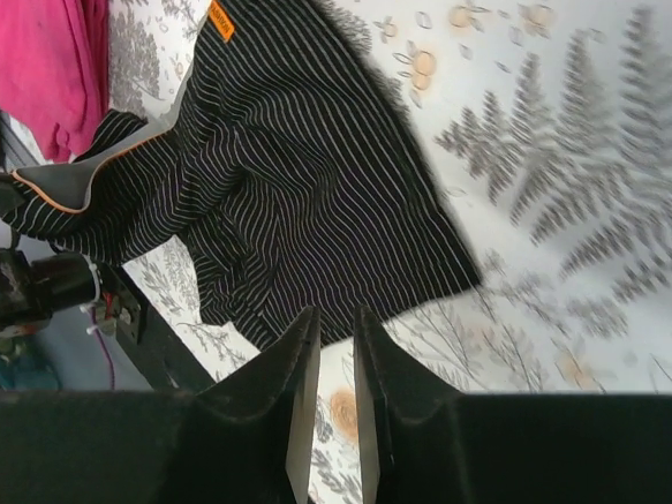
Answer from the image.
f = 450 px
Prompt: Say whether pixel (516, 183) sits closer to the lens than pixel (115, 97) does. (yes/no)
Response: Yes

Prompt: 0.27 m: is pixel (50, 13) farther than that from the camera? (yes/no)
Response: Yes

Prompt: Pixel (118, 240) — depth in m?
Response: About 0.311 m

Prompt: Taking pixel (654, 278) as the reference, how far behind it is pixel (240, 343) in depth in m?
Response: About 0.204 m

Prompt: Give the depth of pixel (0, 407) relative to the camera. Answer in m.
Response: About 0.034 m

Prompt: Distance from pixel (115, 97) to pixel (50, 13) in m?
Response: About 0.077 m

